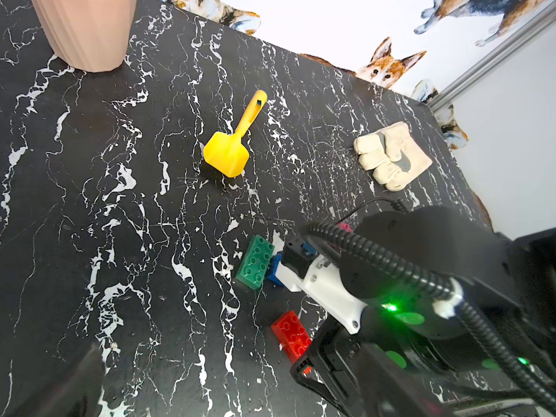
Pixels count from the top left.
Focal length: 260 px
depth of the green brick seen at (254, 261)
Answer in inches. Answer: Depth: 13.7 inches.
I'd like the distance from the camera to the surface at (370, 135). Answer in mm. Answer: About 643 millimetres from the camera.
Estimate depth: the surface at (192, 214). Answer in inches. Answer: 13.8 inches, roughly.
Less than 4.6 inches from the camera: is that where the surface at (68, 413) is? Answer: yes
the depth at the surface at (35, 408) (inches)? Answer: Close to 2.1 inches.
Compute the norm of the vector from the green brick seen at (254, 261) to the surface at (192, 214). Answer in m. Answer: approx 0.106 metres
